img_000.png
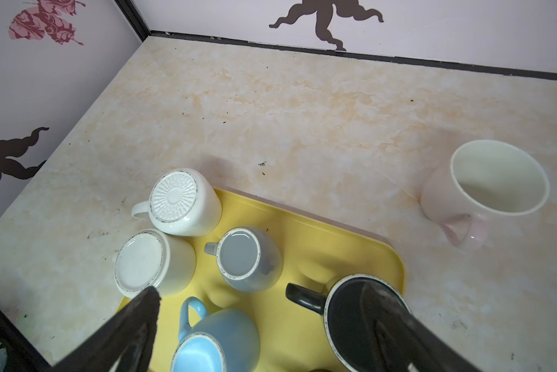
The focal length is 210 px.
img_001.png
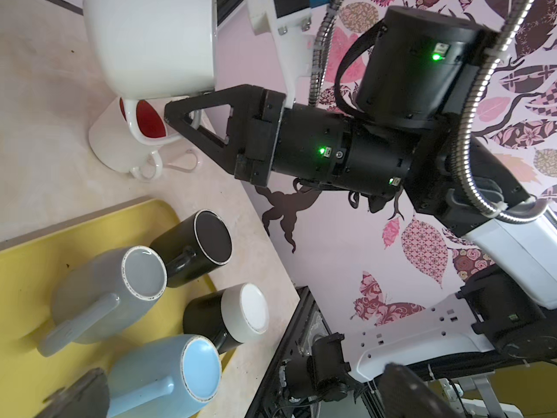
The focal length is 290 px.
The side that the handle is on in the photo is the left.
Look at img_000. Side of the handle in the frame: left.
